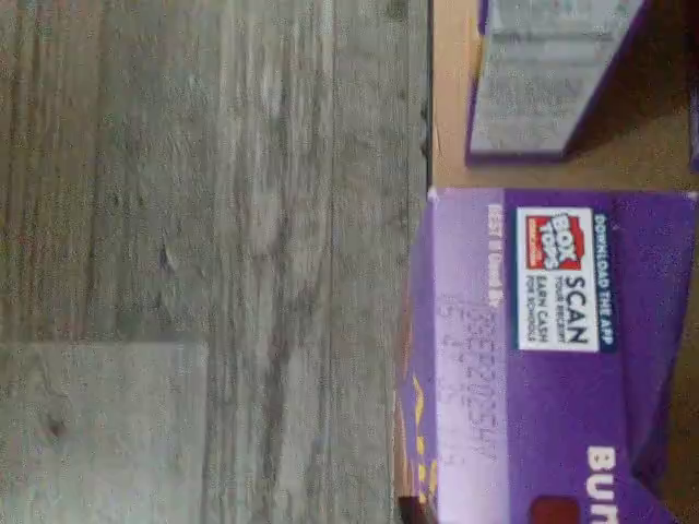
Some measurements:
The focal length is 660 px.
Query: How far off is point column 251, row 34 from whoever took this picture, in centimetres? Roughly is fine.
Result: approx. 43 cm
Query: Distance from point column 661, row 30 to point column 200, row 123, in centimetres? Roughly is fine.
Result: approx. 27 cm
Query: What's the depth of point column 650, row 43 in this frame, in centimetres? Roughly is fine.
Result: approx. 32 cm
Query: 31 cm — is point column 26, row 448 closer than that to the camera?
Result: no
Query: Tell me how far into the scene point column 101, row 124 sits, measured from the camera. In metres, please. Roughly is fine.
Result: approx. 0.43 m
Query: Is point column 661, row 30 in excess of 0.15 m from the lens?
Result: yes
